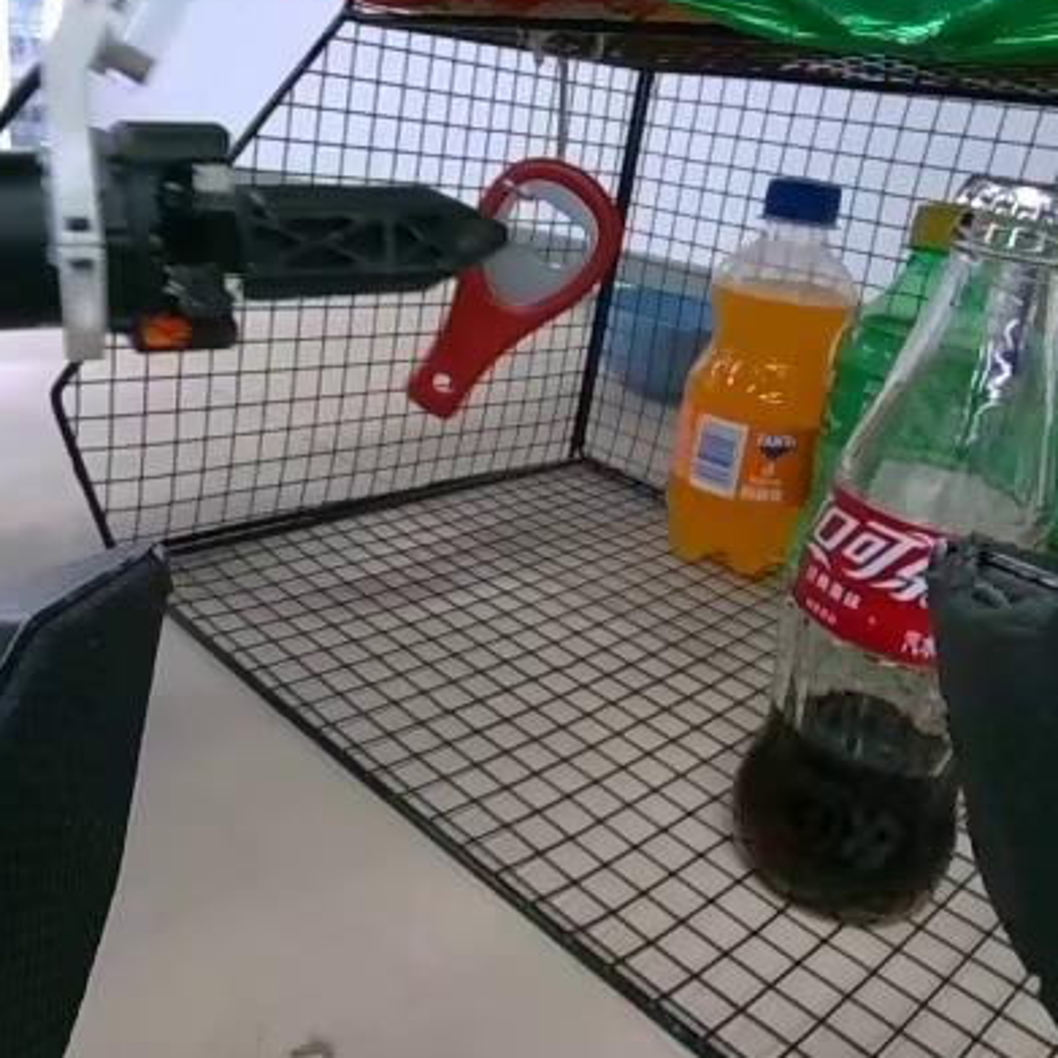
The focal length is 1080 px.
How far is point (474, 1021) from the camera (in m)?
0.23
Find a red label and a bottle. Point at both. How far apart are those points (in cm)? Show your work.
Red label: pixel (864, 561), depth ≈ 24.4 cm
Bottle: pixel (845, 791), depth ≈ 26.1 cm
Gap in the image plane ≈ 5.8 cm
Depth gap = 26.1 - 24.4 = 1.7 cm
Total distance = √(gap in the image plane² + depth gap²) = √(5.8² + 1.7²) = 6.0 cm
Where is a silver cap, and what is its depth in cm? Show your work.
Location: (1026, 220)
Edges: (1018, 254), (1028, 182)
Span in the image = √((1028 - 1018)² + (254 - 182)²) = 73 px
True span ≈ 1.5 cm
Distance from the camera = focal length × true span / span in the image = 1080 × 1.5 / 73 = 22.2 cm
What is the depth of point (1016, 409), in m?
0.23
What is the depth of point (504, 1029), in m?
0.23
